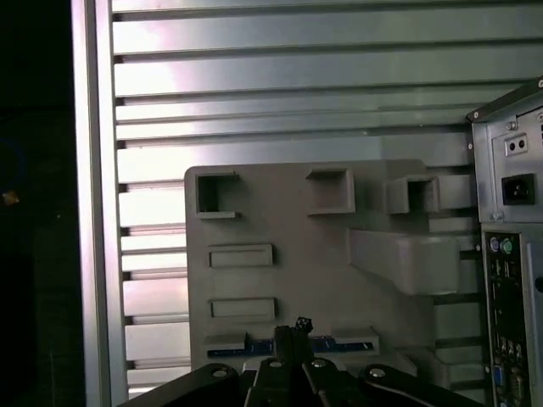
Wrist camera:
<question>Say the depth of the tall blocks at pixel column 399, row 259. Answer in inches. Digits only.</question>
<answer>6.6</answer>
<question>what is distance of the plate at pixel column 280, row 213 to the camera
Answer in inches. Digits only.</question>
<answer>11.7</answer>
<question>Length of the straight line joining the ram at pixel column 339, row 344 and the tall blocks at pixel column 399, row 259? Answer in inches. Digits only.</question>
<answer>5.3</answer>
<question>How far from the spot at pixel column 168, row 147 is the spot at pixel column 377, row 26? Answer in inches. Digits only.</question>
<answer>8.9</answer>
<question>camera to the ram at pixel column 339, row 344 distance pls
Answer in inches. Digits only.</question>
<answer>10.7</answer>
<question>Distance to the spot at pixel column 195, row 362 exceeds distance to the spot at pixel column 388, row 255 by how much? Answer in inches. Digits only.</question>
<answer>4.1</answer>
